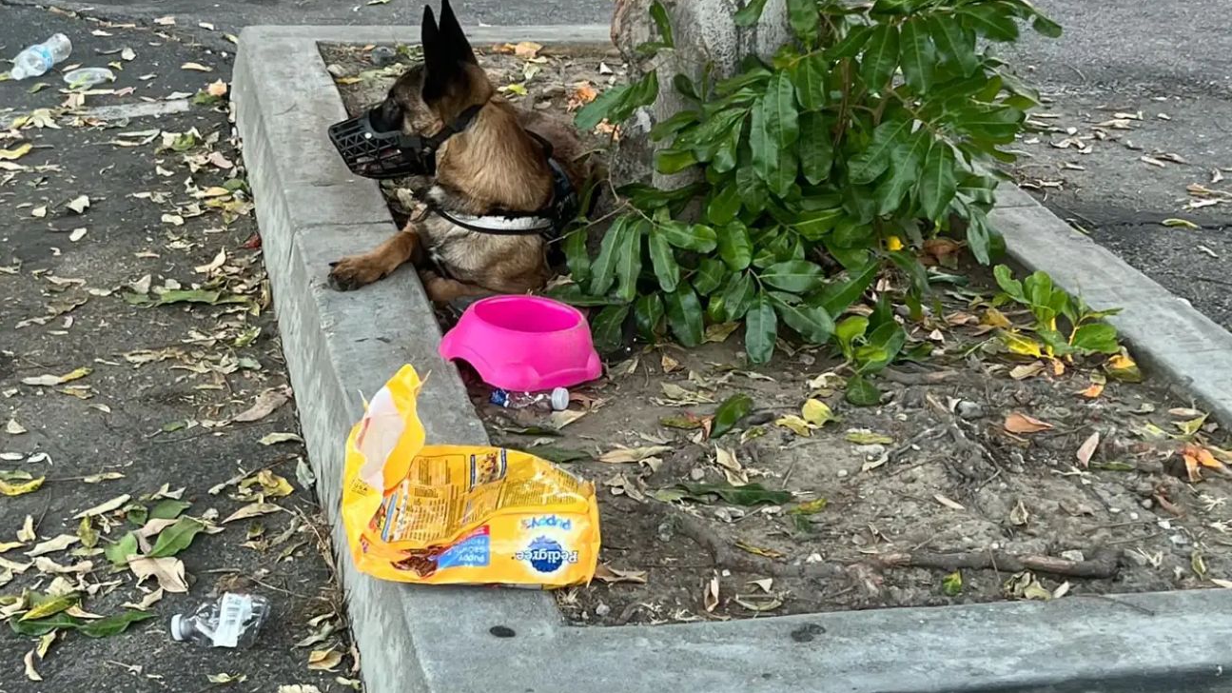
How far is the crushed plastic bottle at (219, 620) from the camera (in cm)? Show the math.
Edge pixels: (170, 618), (263, 627)
True span ~ 21.8 cm
Apparent span = sqrt((263 - 170)**2 + (627 - 618)**2) = 93 px
Focal length ~ 1450 px
Distance from the camera = focal length * true span / apparent span = 1450 * 21.8 / 93 = 339.9 cm
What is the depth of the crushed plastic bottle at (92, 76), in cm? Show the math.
Edge pixels: (62, 79), (115, 76)
True span ~ 26.0 cm
Apparent span = sqrt((115 - 62)**2 + (79 - 76)**2) = 53 px
Distance from the camera = focal length * true span / apparent span = 1450 * 26.0 / 53 = 711.3 cm
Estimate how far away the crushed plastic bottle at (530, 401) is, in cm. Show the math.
Edge pixels: (490, 399), (570, 399)
True span ~ 21.6 cm
Apparent span = 570 - 490 = 80 px
Distance from the camera = focal length * true span / apparent span = 1450 * 21.6 / 80 = 391.5 cm
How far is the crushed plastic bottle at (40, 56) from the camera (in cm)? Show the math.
Edge pixels: (8, 74), (71, 43)
True span ~ 35.1 cm
Apparent span = sqrt((71 - 8)**2 + (74 - 43)**2) = 70 px
Distance from the camera = focal length * true span / apparent span = 1450 * 35.1 / 70 = 727.1 cm
